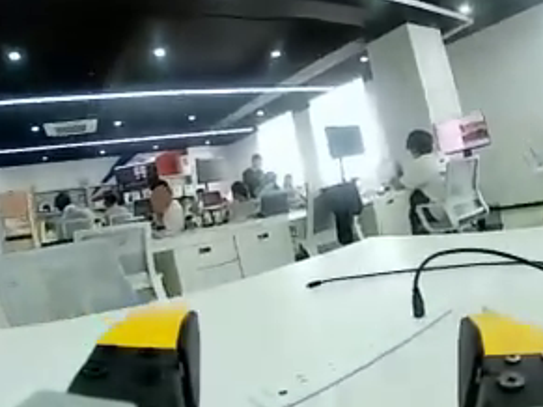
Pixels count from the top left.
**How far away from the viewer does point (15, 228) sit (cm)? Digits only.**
246

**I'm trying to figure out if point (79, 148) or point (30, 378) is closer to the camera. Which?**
point (30, 378)

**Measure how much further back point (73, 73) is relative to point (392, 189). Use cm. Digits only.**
82

